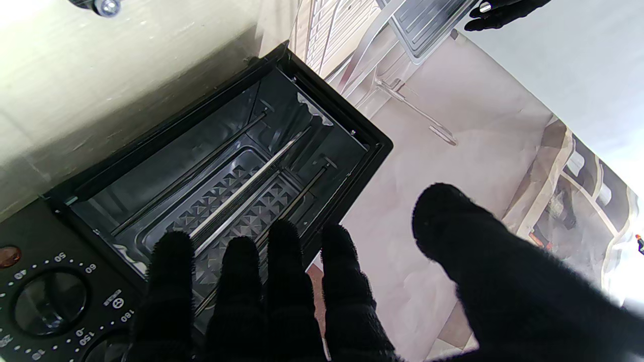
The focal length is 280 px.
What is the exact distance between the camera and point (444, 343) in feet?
2.038

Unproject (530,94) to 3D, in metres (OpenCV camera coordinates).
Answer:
(0.725, -0.284, 0.894)

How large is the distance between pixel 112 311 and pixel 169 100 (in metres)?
0.180

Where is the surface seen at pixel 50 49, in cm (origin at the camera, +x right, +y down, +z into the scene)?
(-13.7, -6.9, 14.2)

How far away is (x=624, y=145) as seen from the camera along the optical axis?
94.6 centimetres

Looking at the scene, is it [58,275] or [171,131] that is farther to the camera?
[171,131]

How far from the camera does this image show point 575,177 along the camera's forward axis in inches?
31.51

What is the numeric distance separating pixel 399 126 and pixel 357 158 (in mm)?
475

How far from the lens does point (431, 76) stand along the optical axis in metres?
0.821

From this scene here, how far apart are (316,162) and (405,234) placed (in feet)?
1.284

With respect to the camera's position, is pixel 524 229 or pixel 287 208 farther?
pixel 524 229

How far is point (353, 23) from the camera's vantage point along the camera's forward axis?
1.787ft

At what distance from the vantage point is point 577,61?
85.9 centimetres

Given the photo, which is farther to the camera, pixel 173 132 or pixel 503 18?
pixel 503 18

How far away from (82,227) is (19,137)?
0.217 ft

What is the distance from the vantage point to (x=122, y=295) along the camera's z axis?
17.5cm

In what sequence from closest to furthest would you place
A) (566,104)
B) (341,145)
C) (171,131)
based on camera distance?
(171,131)
(341,145)
(566,104)

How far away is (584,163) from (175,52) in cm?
111.8

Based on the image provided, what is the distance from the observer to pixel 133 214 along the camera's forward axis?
1.037 feet

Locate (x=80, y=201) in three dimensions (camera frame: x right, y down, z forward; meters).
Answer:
(-0.165, 0.015, 0.196)

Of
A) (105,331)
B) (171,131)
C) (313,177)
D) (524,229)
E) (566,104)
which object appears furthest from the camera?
(566,104)

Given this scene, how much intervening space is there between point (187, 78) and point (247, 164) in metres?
0.203

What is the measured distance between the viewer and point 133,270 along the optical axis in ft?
0.620
